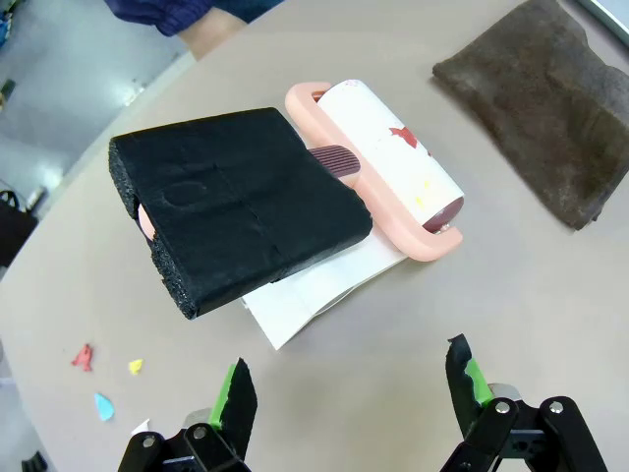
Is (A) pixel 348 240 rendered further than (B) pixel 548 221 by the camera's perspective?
No

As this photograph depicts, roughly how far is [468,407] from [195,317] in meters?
0.089

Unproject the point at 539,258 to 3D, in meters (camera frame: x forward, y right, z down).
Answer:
(0.220, 0.159, 0.012)

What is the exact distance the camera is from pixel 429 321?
22.8cm

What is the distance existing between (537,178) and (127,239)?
0.331 meters

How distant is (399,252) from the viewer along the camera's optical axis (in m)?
0.189

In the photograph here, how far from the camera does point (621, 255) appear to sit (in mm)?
205

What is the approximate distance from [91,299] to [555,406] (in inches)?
13.30

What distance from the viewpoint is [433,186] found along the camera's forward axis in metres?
0.188

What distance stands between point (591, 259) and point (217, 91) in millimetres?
336

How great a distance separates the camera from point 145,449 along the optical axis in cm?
7.6

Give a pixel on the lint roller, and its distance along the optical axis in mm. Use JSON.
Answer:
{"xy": [388, 162], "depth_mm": 193}

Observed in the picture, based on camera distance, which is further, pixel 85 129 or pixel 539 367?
pixel 85 129

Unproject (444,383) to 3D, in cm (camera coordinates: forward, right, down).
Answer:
(21.8, 8.8, 9.7)

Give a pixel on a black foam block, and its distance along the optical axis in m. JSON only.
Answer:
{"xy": [237, 202], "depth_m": 0.129}

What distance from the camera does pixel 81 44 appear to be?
1.014m

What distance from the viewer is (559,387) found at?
200 millimetres

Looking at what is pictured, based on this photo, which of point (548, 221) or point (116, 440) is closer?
point (548, 221)

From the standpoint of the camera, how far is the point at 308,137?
0.663ft
